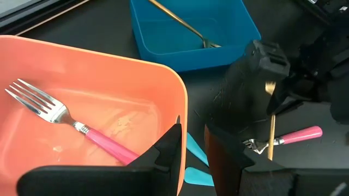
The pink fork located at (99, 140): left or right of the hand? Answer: Left
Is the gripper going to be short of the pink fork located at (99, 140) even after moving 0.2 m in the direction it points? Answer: Nope
